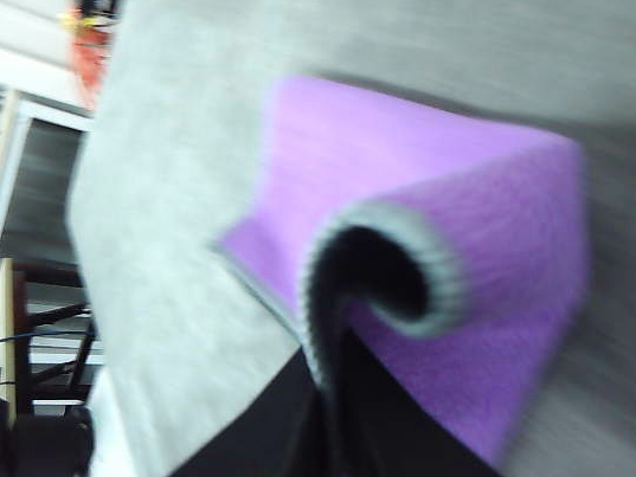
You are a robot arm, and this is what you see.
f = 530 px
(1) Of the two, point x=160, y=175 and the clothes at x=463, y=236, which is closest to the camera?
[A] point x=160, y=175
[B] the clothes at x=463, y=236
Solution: B
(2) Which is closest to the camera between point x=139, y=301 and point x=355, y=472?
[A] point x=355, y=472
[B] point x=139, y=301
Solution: A
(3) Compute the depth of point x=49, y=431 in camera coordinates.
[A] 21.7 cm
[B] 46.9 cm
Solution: B
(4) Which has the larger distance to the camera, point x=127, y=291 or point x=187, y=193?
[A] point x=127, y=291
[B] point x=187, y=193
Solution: A
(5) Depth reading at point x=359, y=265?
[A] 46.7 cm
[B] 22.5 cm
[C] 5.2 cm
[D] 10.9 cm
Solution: D
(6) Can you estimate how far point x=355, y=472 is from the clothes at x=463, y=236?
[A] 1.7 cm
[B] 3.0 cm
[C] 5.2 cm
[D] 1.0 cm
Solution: C
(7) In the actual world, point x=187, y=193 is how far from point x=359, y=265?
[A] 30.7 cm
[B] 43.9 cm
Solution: A
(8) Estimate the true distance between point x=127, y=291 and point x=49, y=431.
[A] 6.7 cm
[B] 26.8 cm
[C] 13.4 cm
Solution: C
